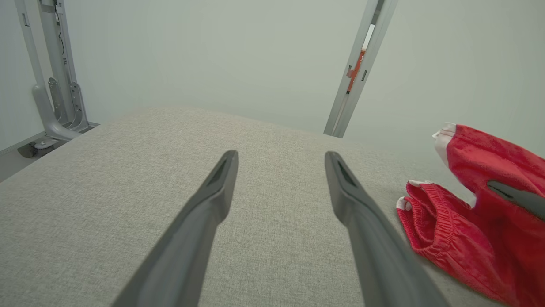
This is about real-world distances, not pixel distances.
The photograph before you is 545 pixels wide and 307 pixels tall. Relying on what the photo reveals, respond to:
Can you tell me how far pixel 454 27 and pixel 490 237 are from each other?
0.702 m

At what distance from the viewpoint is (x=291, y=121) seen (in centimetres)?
82.9

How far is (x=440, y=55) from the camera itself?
0.665m

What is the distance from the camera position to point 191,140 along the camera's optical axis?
0.372 meters

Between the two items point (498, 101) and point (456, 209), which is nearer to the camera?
point (456, 209)

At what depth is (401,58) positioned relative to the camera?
68.1 cm

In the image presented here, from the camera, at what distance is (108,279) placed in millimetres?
182

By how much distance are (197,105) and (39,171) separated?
1.961 ft

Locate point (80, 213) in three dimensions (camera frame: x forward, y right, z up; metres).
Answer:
(0.223, -0.203, -0.064)

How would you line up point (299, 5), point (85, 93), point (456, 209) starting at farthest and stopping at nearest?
point (85, 93)
point (299, 5)
point (456, 209)

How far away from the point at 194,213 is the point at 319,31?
74.6 cm

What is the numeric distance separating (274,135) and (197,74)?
0.490m

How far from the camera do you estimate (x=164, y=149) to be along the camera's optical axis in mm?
336

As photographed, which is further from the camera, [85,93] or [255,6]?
[85,93]

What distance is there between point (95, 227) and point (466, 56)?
1003mm

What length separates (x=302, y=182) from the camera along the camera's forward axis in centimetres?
32.5

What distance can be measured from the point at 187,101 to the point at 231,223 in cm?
69.7

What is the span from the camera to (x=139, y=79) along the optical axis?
2.608 feet

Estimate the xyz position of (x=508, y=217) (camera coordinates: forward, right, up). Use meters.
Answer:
(0.219, 0.255, -0.070)

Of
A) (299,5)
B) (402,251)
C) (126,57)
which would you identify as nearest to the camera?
(402,251)

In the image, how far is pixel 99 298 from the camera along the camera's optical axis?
17.0cm

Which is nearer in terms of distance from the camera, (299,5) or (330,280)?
(330,280)

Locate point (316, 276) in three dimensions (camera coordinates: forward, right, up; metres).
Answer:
(0.216, 0.044, -0.122)
